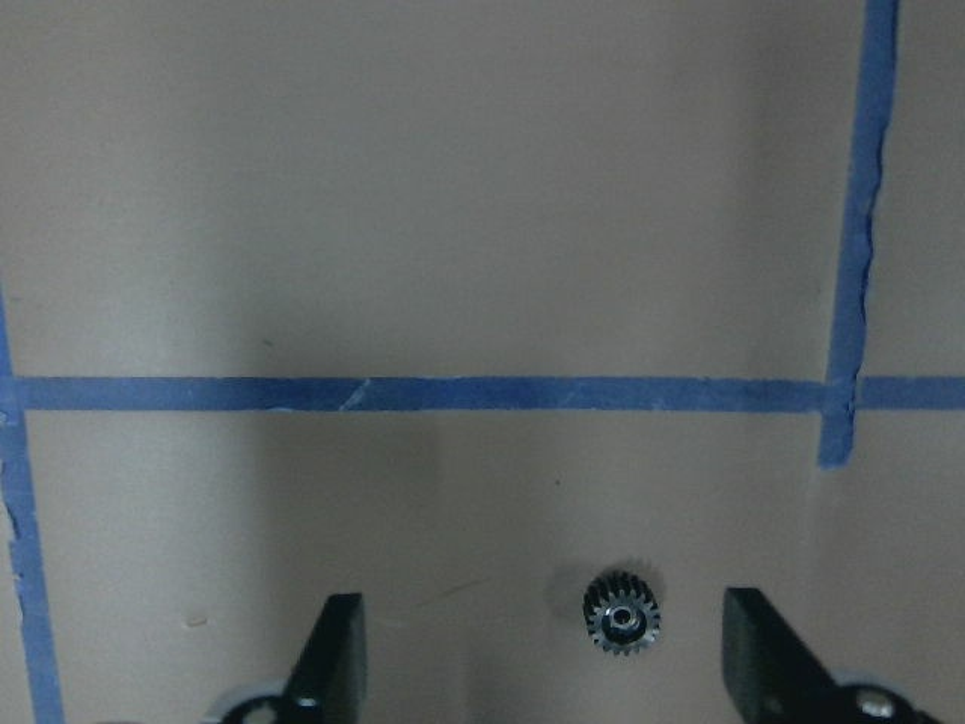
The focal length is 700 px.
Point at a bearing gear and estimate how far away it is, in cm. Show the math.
Position in the image: (621, 611)
Endpoints: (587, 624), (656, 601)
Apparent size = √((656 − 587)² + (624 − 601)²) = 73 px
True size ≈ 2.0 cm
Depth = focal length × true size / apparent size = 700 × 2.0 / 73 = 19.2 cm
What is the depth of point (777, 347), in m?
0.17
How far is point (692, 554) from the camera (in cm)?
18.8
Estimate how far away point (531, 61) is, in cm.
16.0
